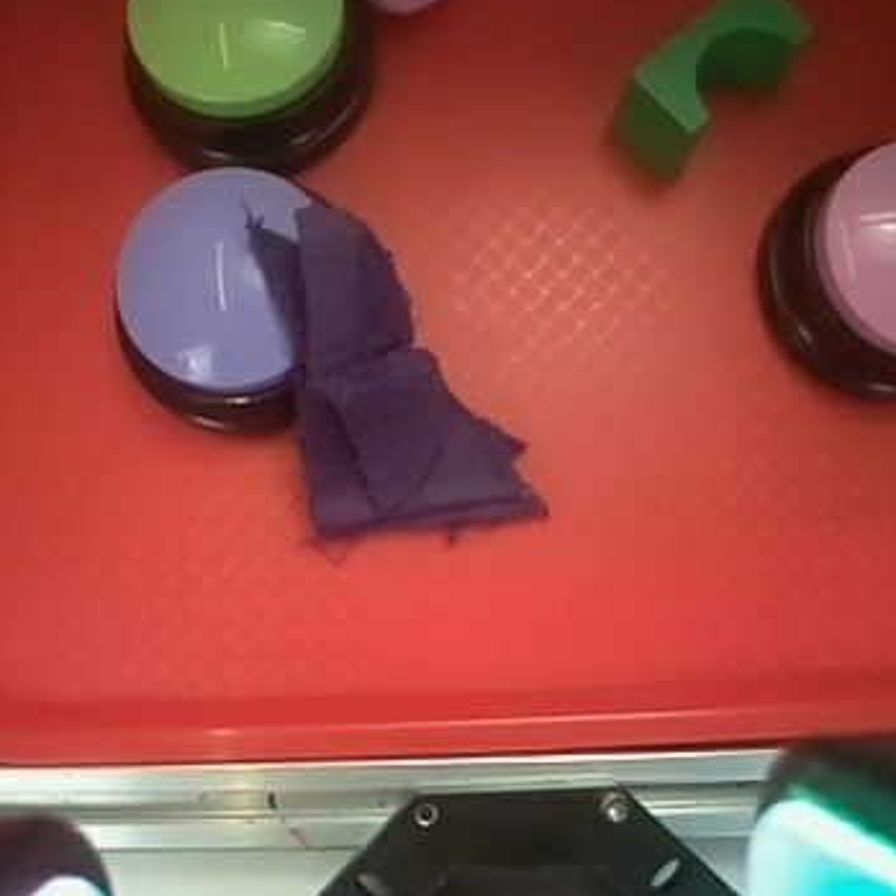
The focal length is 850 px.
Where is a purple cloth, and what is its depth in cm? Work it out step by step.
Pixel: (388, 401)
Opposite edges: (356, 217), (432, 529)
Size in the image = sqrt((432 - 356)**2 + (529 - 217)**2) = 321 px
Physical size ~ 10.1 cm
Depth = focal length * physical size / size in the image = 850 * 10.1 / 321 = 26.7 cm
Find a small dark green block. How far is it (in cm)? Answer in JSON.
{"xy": [704, 70], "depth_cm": 28.3}
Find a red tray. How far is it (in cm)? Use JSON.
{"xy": [699, 607], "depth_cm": 29.2}
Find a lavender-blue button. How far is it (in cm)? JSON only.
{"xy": [209, 291], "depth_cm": 26.3}
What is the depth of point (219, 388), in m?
0.27
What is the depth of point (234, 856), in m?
0.28
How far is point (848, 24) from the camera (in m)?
0.30
